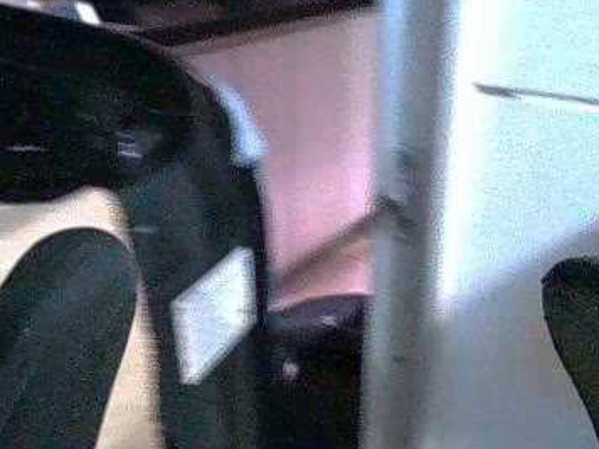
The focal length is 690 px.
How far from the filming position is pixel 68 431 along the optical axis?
7.9cm

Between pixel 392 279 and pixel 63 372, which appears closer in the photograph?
pixel 63 372

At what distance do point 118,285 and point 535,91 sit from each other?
31.9 cm

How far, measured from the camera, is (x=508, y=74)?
37.1 cm

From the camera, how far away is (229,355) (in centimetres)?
34.7

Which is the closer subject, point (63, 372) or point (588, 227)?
point (63, 372)

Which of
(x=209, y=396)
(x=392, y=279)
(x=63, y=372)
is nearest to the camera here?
(x=63, y=372)

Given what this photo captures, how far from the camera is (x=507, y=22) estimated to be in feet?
1.182

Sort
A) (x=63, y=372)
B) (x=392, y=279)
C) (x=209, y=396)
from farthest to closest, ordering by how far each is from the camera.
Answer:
1. (x=392, y=279)
2. (x=209, y=396)
3. (x=63, y=372)

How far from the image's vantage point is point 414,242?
17.06 inches

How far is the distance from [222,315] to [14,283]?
25.8cm

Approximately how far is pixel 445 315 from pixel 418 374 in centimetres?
5.2

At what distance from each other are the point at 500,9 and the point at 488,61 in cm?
2.8

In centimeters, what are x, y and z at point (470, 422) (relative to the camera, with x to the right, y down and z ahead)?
(11.8, 13.7, 47.9)

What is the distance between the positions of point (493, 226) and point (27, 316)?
365 millimetres

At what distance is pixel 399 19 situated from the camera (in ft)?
1.249

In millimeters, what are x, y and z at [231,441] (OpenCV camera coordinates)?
(-36, 113, 360)

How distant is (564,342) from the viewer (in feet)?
0.331

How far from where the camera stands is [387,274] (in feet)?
1.525

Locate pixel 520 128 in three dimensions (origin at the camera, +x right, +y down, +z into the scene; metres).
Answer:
(0.122, -0.053, 0.378)

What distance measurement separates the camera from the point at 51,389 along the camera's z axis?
7.4 cm

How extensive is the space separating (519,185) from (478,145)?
1.28 inches
